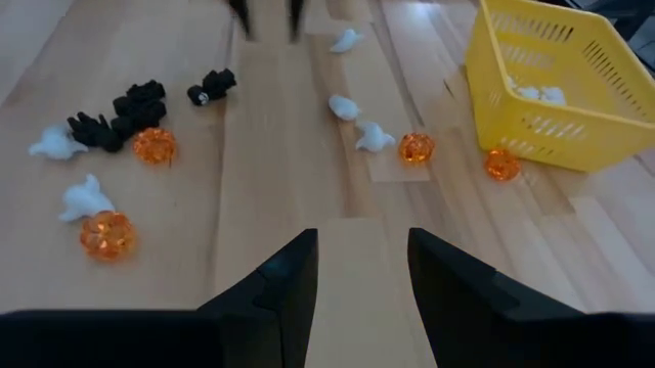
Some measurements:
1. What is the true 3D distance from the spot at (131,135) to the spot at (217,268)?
10.7 centimeters.
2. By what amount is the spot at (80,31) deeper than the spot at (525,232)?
6.0 centimeters.
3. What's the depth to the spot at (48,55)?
24.3 centimeters.
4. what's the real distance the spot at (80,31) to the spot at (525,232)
36.4 centimeters.
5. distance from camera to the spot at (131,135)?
20.6 centimeters.
